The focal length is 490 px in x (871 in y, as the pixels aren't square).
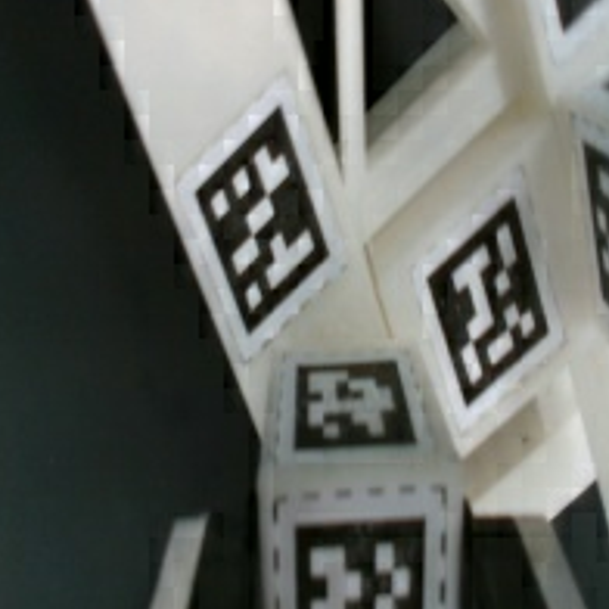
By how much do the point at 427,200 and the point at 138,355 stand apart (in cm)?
14.0

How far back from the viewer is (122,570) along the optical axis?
0.22 metres

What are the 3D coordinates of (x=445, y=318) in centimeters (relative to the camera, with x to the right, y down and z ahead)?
(3.1, 0.2, 10.5)

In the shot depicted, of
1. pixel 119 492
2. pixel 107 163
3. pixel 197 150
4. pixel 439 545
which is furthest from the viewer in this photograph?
pixel 119 492

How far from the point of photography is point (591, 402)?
0.12 metres

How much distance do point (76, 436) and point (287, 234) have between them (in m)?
0.15

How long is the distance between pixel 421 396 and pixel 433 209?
32mm

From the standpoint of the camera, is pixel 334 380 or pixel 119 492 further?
pixel 119 492

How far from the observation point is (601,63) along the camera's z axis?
0.304 ft

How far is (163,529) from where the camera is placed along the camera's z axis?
0.22m

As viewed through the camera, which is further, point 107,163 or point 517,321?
point 107,163

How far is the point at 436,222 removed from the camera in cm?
10.1

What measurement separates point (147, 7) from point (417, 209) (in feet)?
0.19

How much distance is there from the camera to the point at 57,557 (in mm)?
221

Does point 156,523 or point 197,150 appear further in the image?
point 156,523

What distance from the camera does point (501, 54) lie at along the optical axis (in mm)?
101

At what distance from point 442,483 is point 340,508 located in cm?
1.5

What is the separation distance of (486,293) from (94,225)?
0.15 metres

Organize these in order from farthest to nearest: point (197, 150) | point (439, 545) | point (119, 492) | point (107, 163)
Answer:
point (119, 492) → point (107, 163) → point (197, 150) → point (439, 545)

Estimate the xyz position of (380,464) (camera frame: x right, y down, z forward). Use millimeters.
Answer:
(11, 13, 70)

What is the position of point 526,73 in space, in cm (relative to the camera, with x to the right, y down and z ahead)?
(4.6, -2.7, 10.0)

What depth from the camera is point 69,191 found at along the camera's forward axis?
196mm

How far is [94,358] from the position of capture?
20.6 centimetres
